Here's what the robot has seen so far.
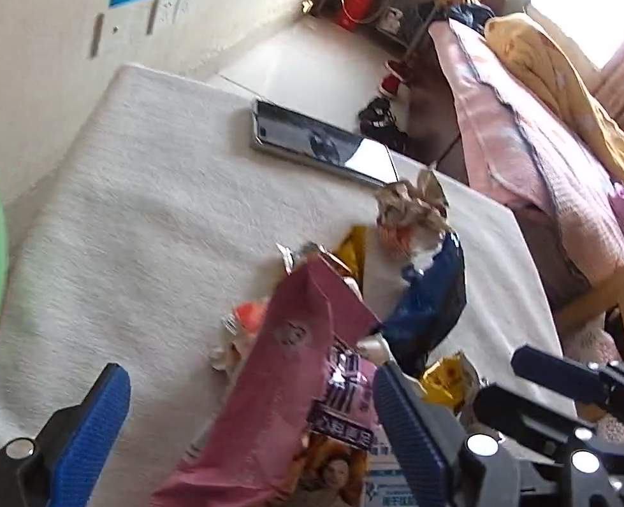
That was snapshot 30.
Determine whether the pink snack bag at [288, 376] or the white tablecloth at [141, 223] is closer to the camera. When the pink snack bag at [288, 376] and the white tablecloth at [141, 223] are compared by distance to the camera, the closer is the pink snack bag.
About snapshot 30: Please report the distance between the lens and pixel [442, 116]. The distance between the lens and pixel [442, 116] is 1159 mm.
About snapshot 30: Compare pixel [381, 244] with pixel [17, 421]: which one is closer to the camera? Of pixel [381, 244] and pixel [17, 421], the lower depth value goes to pixel [17, 421].
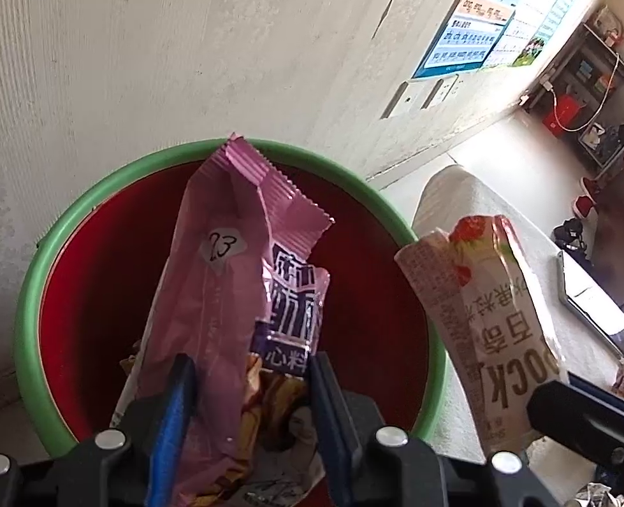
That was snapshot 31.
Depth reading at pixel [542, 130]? In camera coordinates, pixel [542, 130] has a depth of 2032 mm.
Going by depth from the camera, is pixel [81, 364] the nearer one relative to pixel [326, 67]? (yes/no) Yes
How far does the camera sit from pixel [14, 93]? Pixel [14, 93] appears at a camera distance of 185 mm.
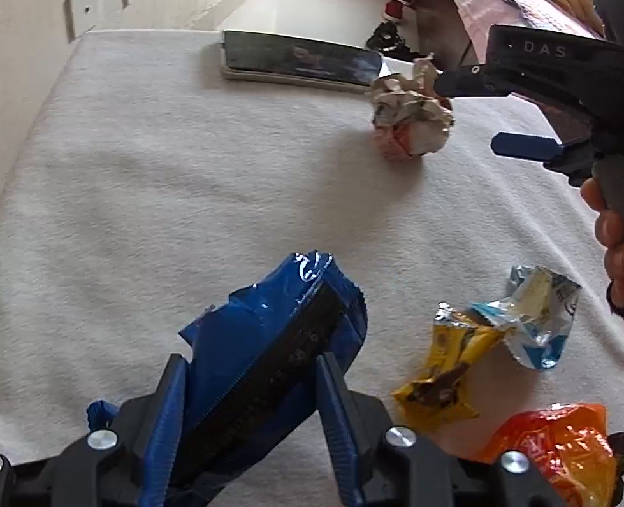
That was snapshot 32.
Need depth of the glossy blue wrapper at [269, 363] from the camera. Relative to the camera, the glossy blue wrapper at [269, 363] sits at a depth of 110 mm.
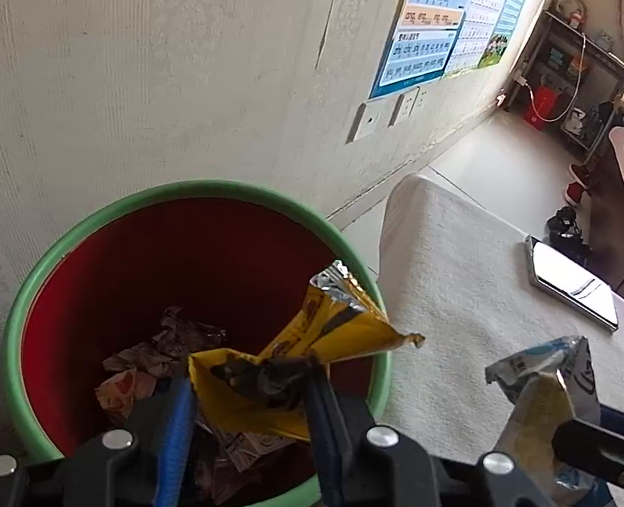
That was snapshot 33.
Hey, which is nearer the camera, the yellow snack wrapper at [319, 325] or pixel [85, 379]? Between the yellow snack wrapper at [319, 325] and pixel [85, 379], the lens is nearest to the yellow snack wrapper at [319, 325].
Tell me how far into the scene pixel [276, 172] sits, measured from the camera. The camera's distance to pixel [276, 172] comes out to 597 mm.
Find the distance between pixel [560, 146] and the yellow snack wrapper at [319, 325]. distance from pixel [560, 146] to the yellow snack wrapper at [319, 325] is roughly 2665 mm
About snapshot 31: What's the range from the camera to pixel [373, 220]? The range from the camera to pixel [373, 220] is 266 mm.
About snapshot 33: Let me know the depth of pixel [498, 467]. Looking through the camera, pixel [498, 467] is about 65 mm away.
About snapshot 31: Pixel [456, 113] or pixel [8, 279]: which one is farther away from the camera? Between pixel [456, 113] and pixel [8, 279], the more distant from the lens is pixel [456, 113].
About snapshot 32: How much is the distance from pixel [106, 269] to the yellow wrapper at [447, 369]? Pixel [106, 269] and the yellow wrapper at [447, 369] sit about 178 mm from each other.
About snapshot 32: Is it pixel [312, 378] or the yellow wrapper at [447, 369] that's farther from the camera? Comparing how far pixel [312, 378] and the yellow wrapper at [447, 369] are from the camera, the farther is the yellow wrapper at [447, 369].
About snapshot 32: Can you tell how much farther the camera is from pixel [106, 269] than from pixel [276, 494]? Pixel [106, 269] is farther from the camera than pixel [276, 494] by 32 mm.
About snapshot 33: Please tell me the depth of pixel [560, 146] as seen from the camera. The camera's distance to pixel [560, 146] comes out to 2102 mm.
